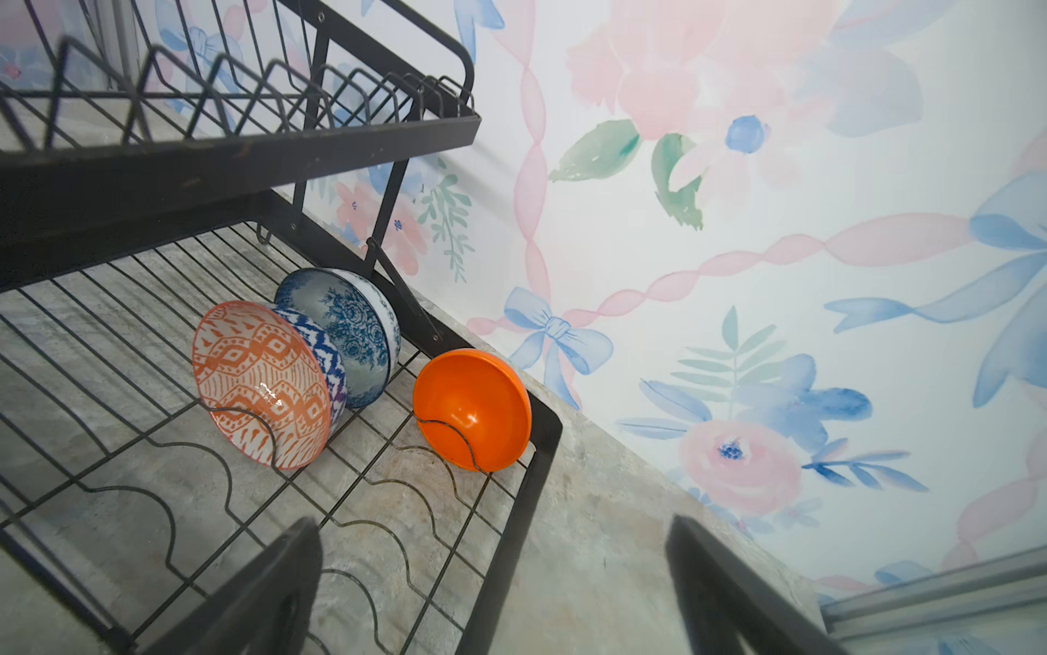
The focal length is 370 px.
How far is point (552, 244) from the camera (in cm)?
41.7
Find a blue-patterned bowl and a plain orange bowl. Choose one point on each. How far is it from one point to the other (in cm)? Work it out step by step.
Blue-patterned bowl: pixel (347, 305), depth ≈ 34.1 cm
Plain orange bowl: pixel (470, 392), depth ≈ 34.1 cm
Gap in the image plane ≈ 13.7 cm
Depth gap = 34.1 − 34.1 = 0.0 cm
Total distance = √(gap in the image plane² + depth gap²) = √(13.7² + 0.0²) = 13.7 cm
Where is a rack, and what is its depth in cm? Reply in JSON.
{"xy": [139, 510], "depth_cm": 23.6}
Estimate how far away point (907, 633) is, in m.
0.423
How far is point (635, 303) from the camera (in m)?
0.411
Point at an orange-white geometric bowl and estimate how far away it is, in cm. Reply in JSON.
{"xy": [256, 369], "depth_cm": 29.2}
